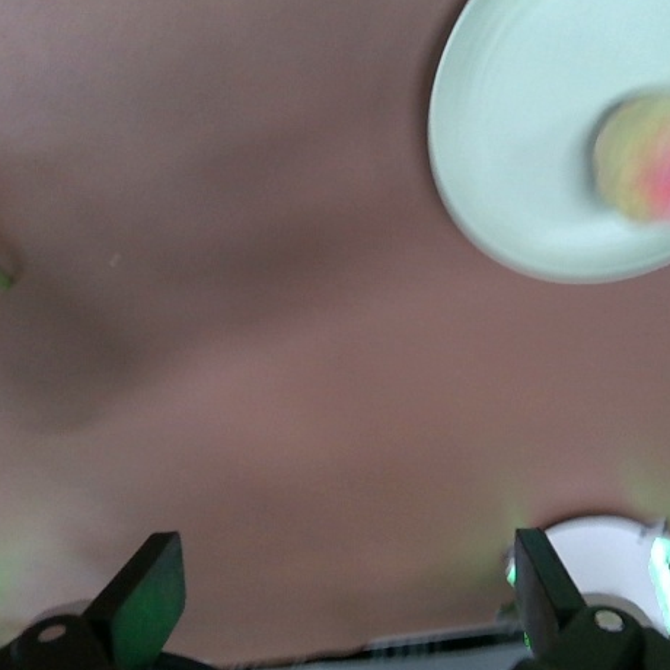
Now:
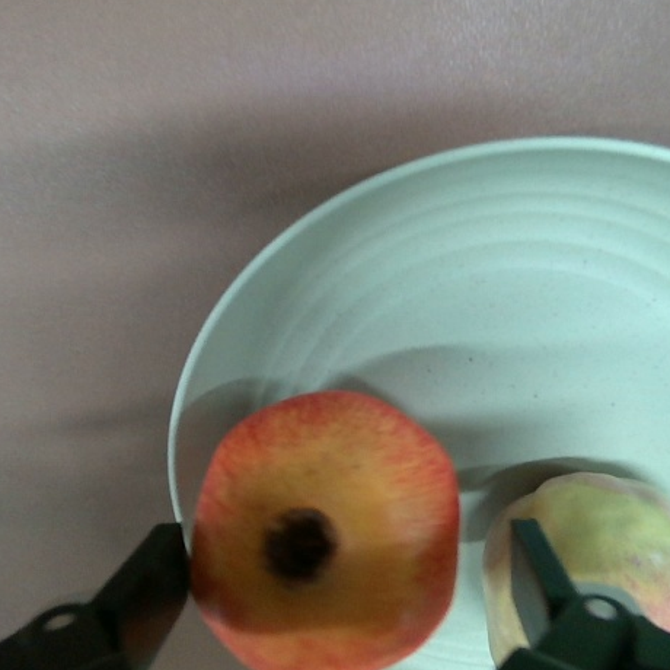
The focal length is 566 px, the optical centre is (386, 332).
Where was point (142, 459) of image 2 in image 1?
[401, 134]
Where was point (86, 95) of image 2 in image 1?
out of view
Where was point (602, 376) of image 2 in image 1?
[660, 22]
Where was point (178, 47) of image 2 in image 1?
out of view
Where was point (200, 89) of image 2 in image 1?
out of view
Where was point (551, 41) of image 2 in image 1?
out of view
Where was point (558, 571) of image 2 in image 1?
on the gripper
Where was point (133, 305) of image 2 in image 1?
[397, 33]
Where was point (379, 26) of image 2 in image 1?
out of view
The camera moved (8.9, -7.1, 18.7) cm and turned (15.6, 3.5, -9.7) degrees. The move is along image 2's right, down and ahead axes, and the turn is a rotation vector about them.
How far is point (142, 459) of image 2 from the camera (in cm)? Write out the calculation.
In image 1: (401, 134)
Lens distortion: small
With the camera's turn undone = (401, 134) rotated by (-15.6, -3.5, 9.7) degrees = (385, 297)
Disparity in x = 385 - 142 = 243 px
Pixels from centre = 385 - 386 = -1 px
Depth = (focal length * move right - pixels from centre * move ahead) / disparity = (566 * 8.9 - (-1) * 18.7) / 243 = (5037.4 - (-18.7)) / 243 = 5056.1 / 243 = 20.8 cm
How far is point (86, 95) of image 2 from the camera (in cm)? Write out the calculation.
In image 1: out of view, so can't triangulate
Estimated depth ~ 16.0 cm
